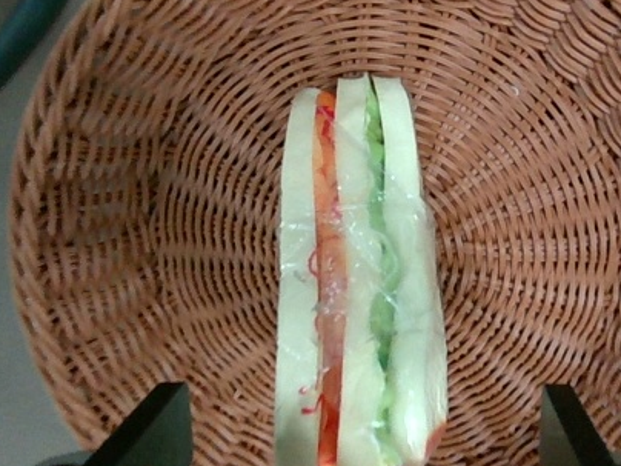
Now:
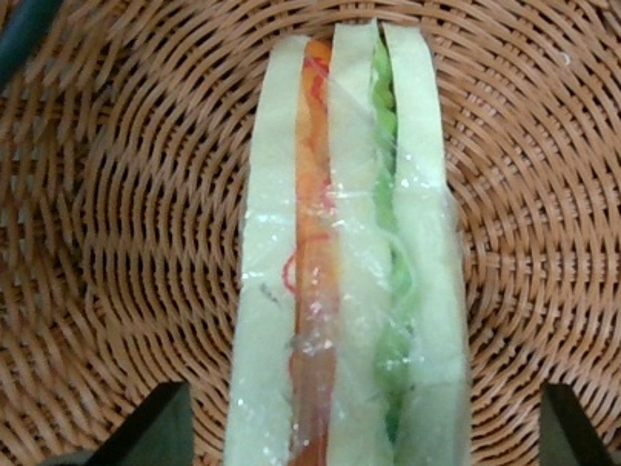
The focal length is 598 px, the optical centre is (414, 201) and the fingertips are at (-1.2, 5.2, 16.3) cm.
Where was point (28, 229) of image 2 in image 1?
[118, 243]
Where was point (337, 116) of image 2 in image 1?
[341, 150]
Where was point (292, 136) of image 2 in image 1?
[310, 166]
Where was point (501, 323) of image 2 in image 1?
[479, 296]
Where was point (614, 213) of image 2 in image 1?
[560, 207]
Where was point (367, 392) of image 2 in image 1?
[365, 336]
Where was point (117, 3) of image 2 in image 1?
[177, 71]
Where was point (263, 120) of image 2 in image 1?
[289, 156]
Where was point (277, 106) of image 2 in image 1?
[298, 145]
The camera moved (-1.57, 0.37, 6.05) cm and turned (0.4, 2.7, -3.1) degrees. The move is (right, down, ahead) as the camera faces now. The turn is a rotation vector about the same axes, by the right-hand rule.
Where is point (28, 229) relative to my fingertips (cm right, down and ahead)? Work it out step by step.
Match in image 1: (118, 243)
Lens distortion: small
Corrected for the turn = (118, 243) rotated by (-0.4, -2.7, 3.1) degrees = (80, 231)
Parallax in x = 80 - 28 = 52 px
Pixels from centre = 80 - 414 = -334 px
Depth = (focal length * move right - pixels from centre * move ahead) / parallax = (598 * (-1.57) - (-334) * 6.05) / 52 = (-938.86 - (-2020.7)) / 52 = 1081.84 / 52 = 20.8 cm
Right of the camera: about -13.6 cm
Down from the camera: about 1.0 cm
From the fingertips = (right, down, depth) - fingertips = (-13.6, 1.0, 20.8) - (-1.2, 5.2, 16.3) = (-12.4, -4.2, 4.5) cm
Would the fingertips close on that exact spot? no
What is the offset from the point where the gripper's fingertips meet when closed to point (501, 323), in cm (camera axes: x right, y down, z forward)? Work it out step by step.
Match in image 1: (479, 296)
Lens distortion: small
Corrected for the turn = (479, 296) rotated by (-0.4, -2.7, 3.1) degrees = (445, 303)
Parallax in x = 445 - 501 = -56 px
Pixels from centre = 445 - 414 = 31 px
Depth = (focal length * move right - pixels from centre * move ahead) / parallax = (598 * (-1.57) - 31 * 6.05) / (-56) = (-938.86 - 187.55) / (-56) = -1126.41 / (-56) = 20.1 cm
Right of the camera = (x - centre x) * depth / focal length = (501 - 414) * 20.1 / 598 = 2.9 cm
Down from the camera = (y - centre y) * depth / focal length = (323 - 201) * 20.1 / 598 = 4.1 cm
From the fingertips = (right, down, depth) - fingertips = (2.9, 4.1, 20.1) - (-1.2, 5.2, 16.3) = (4.1, -1.1, 3.8) cm
Would the fingertips close on that exact spot? no
